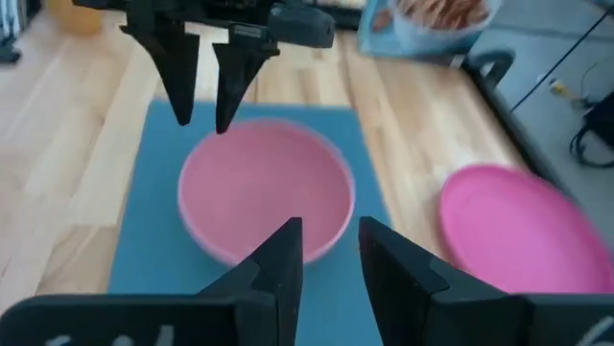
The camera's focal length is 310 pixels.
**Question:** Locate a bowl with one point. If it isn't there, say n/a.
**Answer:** <266, 192>

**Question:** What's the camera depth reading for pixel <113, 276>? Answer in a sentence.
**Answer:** It's roughly 271 millimetres from the lens.

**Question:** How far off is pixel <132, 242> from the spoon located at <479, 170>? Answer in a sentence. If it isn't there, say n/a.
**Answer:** n/a

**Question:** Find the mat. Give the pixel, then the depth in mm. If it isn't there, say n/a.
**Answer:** <144, 211>, 311 millimetres

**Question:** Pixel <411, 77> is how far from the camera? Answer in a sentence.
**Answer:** I'd estimate 544 millimetres.

